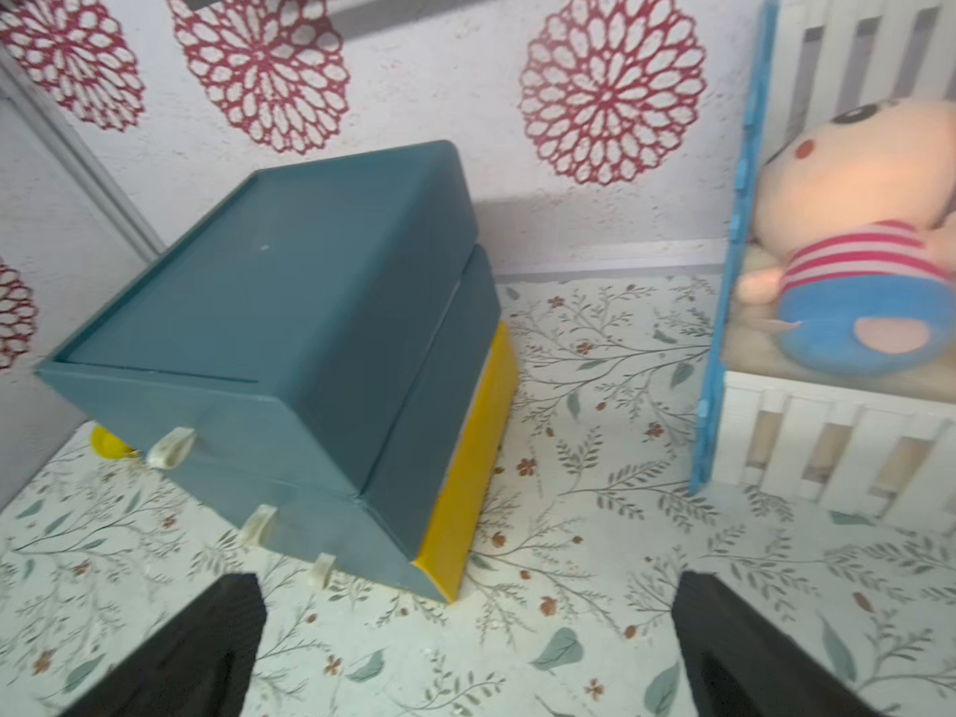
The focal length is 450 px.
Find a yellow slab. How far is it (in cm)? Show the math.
Location: (447, 542)
Edge pixels: (433, 584), (506, 326)
Apparent span = √((506 - 433)² + (584 - 326)²) = 268 px
Physical span ≈ 19.6 cm
Distance from the camera = focal length × physical span / apparent span = 450 × 19.6 / 268 = 32.9 cm
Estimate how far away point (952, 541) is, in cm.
26.7
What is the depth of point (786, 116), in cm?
38.6
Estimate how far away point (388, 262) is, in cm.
23.8
